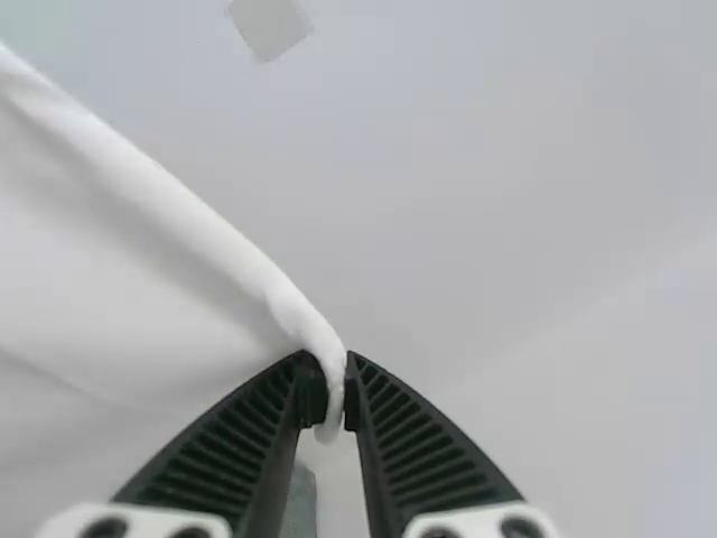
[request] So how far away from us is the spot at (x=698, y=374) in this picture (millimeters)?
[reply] ~608 millimeters
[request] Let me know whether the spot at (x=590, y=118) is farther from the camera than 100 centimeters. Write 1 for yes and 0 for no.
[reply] 0
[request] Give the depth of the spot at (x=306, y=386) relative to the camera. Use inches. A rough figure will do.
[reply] ~5 inches
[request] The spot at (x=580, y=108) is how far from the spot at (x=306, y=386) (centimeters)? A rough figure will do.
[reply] ~58 centimeters
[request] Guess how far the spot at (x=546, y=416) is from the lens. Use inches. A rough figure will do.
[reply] ~26 inches
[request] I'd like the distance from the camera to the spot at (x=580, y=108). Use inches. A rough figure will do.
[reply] ~23 inches
